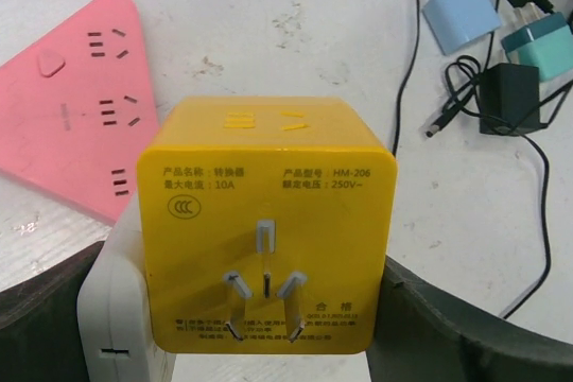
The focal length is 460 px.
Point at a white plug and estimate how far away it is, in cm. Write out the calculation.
Position in the image: (128, 365)
Opposite edges: (79, 323), (148, 307)
Size in pixels = sqrt((148 - 79)^2 + (323 - 307)^2) = 71 px
Real size: about 1.7 cm
Depth = focal length * real size / size in pixels = 460 * 1.7 / 71 = 11.0 cm
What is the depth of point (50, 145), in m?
0.25
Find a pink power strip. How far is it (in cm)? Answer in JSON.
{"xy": [54, 121], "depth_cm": 25.6}
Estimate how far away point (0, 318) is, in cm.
8.5
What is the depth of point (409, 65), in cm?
34.8
